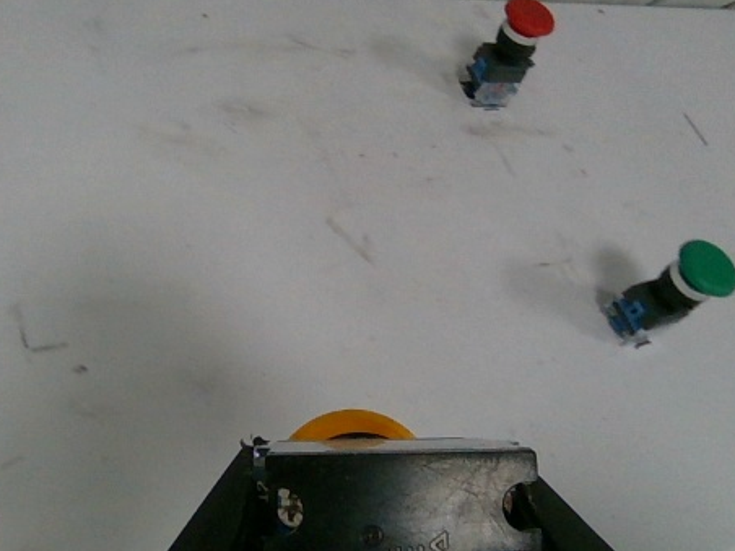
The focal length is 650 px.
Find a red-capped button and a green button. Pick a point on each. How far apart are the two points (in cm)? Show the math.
Red-capped button: at (530, 18), depth ≈ 45.1 cm
Green button: at (708, 267), depth ≈ 37.4 cm
Gap across the image ≈ 19.6 cm
Depth gap = 45.1 − 37.4 = 7.7 cm
Distance = √(gap across the image² + depth gap²) = √(19.6² + 7.7²) = 21.1 cm
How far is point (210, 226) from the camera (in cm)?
38.2
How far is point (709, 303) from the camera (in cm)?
46.6
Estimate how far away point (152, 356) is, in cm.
33.3
